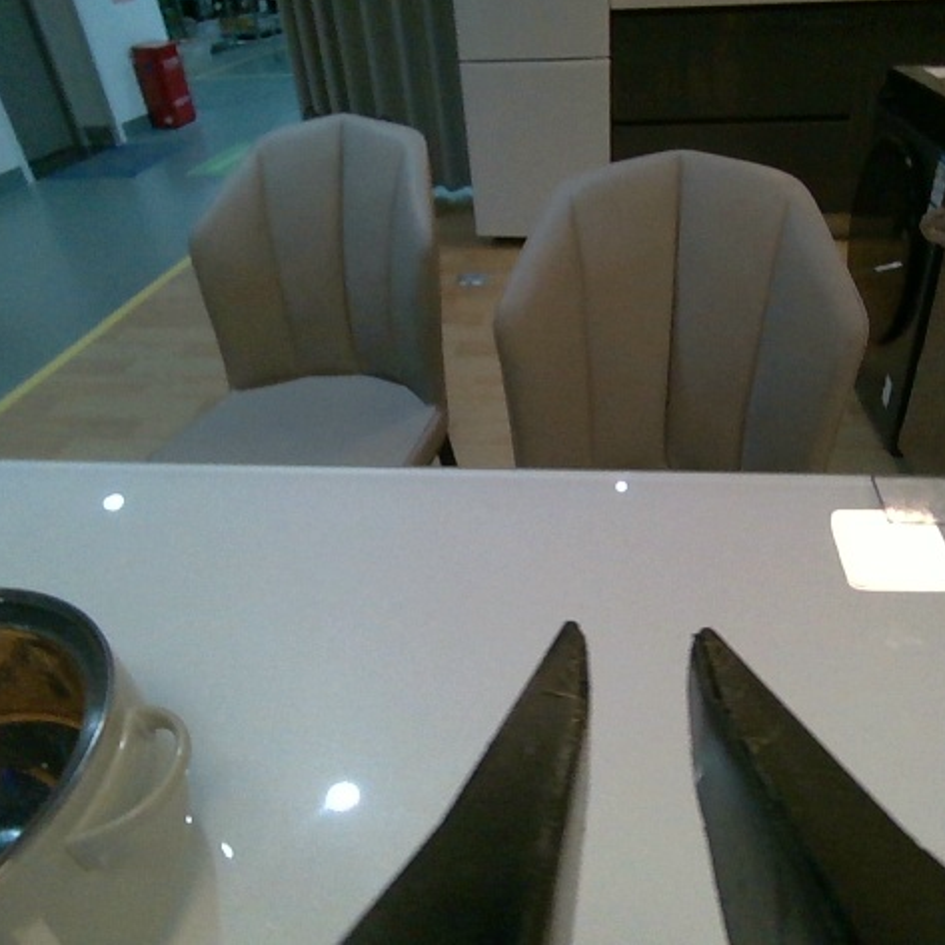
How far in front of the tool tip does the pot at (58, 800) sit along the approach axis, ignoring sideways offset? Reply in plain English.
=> The gripper's remaining advance to be level with the pot at (58, 800) is 6.0 inches.
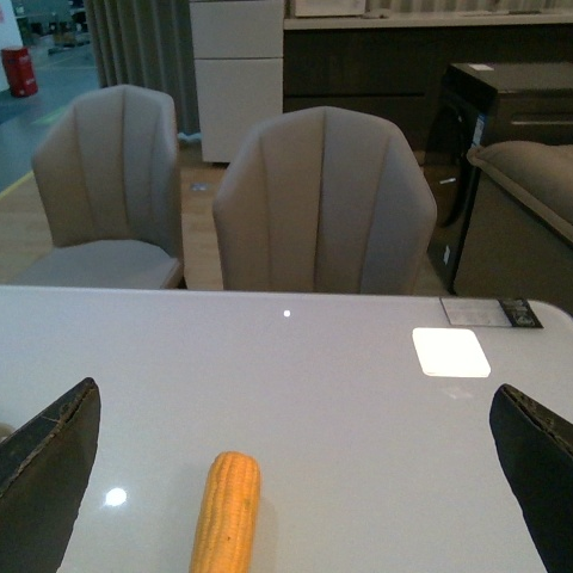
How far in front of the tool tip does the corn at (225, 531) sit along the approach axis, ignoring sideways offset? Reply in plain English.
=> The gripper's remaining advance to be level with the corn at (225, 531) is 6.1 inches.
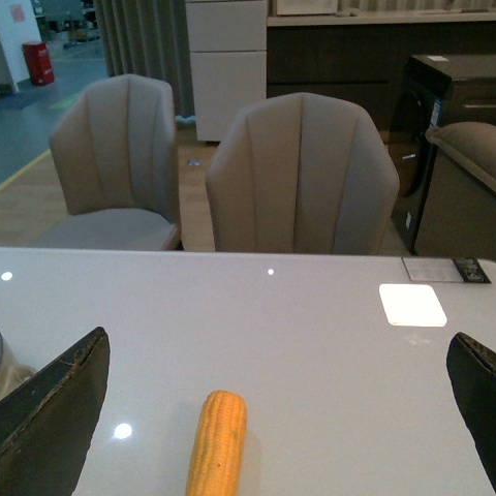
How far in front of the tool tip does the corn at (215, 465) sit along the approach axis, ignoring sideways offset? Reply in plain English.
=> The gripper's remaining advance to be level with the corn at (215, 465) is 6.0 inches.
